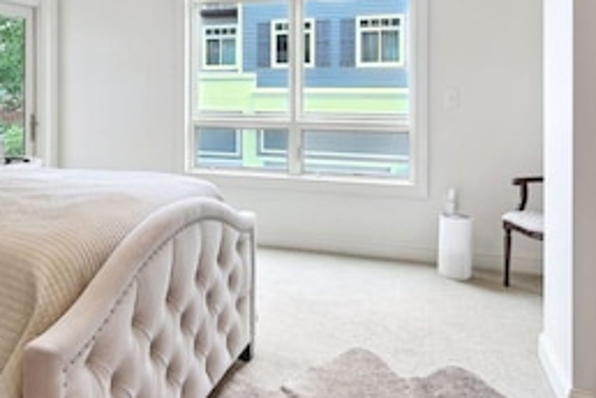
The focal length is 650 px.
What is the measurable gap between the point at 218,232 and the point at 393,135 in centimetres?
256

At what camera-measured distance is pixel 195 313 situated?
7.47ft

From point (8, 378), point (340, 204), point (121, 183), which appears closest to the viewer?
point (8, 378)

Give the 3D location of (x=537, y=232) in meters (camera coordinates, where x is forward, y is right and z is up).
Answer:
(3.91, 1.21, -0.14)

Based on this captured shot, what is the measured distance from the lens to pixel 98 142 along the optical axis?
5.10 meters

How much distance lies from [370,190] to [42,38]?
2.80 meters

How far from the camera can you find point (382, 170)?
15.9 feet

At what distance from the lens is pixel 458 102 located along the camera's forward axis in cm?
455

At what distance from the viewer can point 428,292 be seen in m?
4.08

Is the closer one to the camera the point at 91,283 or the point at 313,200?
the point at 91,283

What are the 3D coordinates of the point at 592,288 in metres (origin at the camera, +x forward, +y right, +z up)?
(2.61, 0.96, -0.27)

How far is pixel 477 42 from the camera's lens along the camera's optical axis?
14.6ft

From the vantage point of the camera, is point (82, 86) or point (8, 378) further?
point (82, 86)

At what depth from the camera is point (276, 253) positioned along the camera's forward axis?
479 cm

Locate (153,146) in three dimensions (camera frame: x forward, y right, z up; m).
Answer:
(5.02, -1.15, 0.41)

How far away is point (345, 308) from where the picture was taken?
3718 millimetres

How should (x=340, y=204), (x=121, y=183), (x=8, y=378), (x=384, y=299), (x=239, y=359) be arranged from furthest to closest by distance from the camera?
(x=340, y=204), (x=384, y=299), (x=239, y=359), (x=121, y=183), (x=8, y=378)

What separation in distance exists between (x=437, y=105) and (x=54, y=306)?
138 inches

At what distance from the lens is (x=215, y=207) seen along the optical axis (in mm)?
2423

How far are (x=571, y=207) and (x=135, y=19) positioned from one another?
346 centimetres

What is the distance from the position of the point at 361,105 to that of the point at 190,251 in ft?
9.43

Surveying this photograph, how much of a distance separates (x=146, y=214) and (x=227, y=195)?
9.66ft
